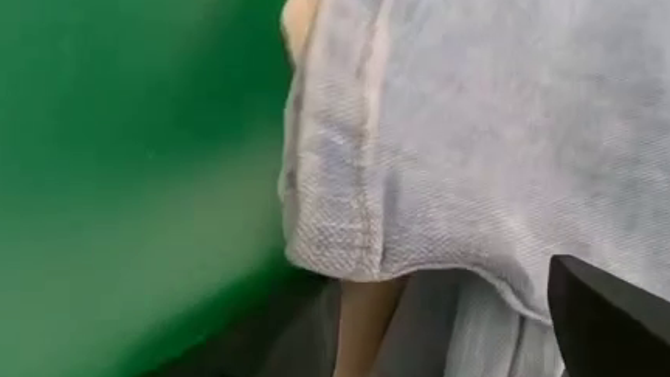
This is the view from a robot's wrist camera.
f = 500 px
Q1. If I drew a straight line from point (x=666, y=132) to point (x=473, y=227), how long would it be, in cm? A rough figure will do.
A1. approx. 7 centimeters

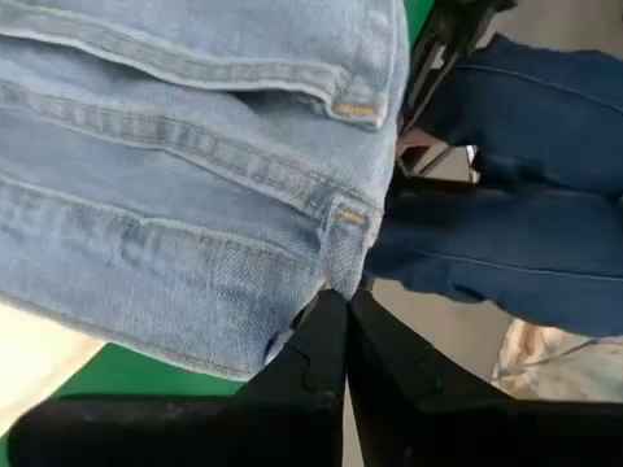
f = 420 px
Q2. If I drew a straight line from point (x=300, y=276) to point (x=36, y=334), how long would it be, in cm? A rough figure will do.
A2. approx. 18 centimeters

